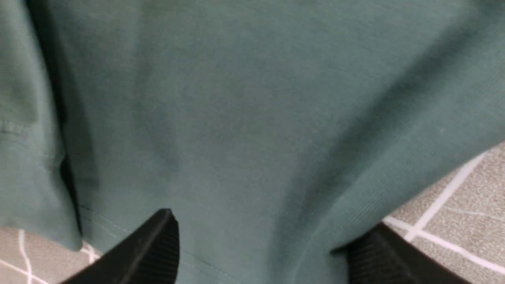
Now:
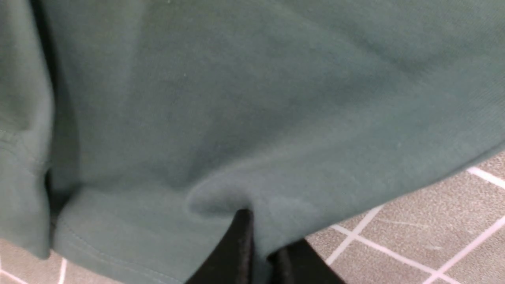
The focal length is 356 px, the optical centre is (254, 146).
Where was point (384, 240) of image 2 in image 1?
[457, 237]
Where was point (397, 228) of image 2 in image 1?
[474, 221]
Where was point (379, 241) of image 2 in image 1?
[450, 238]
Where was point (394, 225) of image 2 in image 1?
[470, 216]
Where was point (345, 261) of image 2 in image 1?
hidden
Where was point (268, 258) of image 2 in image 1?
on the gripper
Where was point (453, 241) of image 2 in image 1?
out of view
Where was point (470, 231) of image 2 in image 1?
out of view
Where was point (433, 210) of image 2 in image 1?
out of view
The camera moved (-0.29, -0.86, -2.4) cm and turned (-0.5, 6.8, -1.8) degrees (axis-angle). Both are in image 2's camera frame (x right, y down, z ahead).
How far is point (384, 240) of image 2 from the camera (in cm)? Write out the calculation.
Match in image 1: (457, 237)
Lens distortion: small
Without the rotation = (457, 237) rotated by (0.5, -6.8, 1.8) degrees = (401, 234)
Disparity in x = 401 - 384 = 17 px
Pixels from centre = 401 - 254 = 147 px
Depth = (focal length × move right - pixels from centre × move ahead) / disparity = (356 × (-0.29) - 147 × (-2.4)) / 17 = (-103.24 - (-352.8)) / 17 = 249.56 / 17 = 14.7 cm
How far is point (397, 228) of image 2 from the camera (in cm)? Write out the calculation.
Match in image 1: (474, 221)
Lens distortion: small
Without the rotation = (474, 221) rotated by (0.5, -6.8, 1.8) degrees = (417, 219)
Disparity in x = 417 - 397 = 20 px
Pixels from centre = 417 - 254 = 163 px
Depth = (focal length × move right - pixels from centre × move ahead) / disparity = (356 × (-0.29) - 163 × (-2.4)) / 20 = (-103.24 - (-391.2)) / 20 = 287.96 / 20 = 14.4 cm
